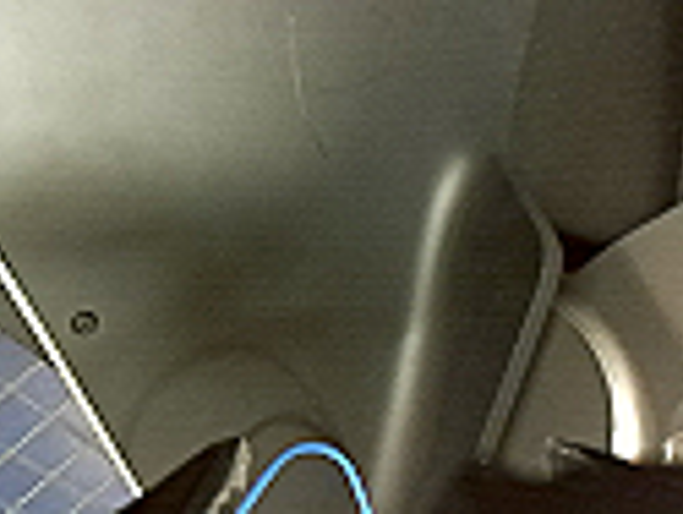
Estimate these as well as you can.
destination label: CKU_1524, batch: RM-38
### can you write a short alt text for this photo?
a blurry close-up of a smooth grey surface with a raised ridge, a bluish gridded patch at the left and a bright blue arc at the bottom.

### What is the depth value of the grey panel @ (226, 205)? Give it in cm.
Roughly 19.0 cm

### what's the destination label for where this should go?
the destination label is CKU_1524.

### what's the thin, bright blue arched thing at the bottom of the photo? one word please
curve

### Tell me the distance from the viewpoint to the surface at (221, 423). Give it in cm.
Roughly 20.4 cm

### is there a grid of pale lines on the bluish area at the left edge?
yes, there is

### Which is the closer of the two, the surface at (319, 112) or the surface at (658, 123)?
The surface at (319, 112)

